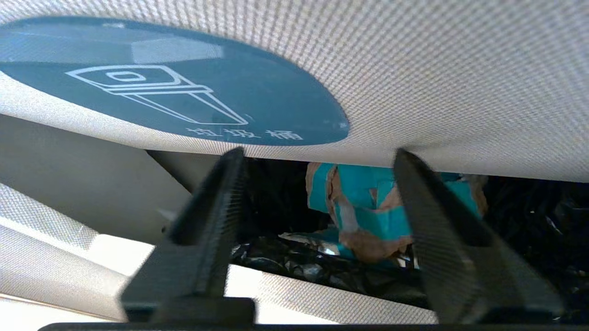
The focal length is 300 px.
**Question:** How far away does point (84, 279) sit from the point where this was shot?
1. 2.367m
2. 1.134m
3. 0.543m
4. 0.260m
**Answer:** 4. 0.260m

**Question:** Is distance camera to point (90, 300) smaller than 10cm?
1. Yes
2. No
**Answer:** 2. No

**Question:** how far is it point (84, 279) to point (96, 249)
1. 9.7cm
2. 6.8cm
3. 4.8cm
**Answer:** 2. 6.8cm

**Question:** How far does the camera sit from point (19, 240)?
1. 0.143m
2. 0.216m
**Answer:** 2. 0.216m

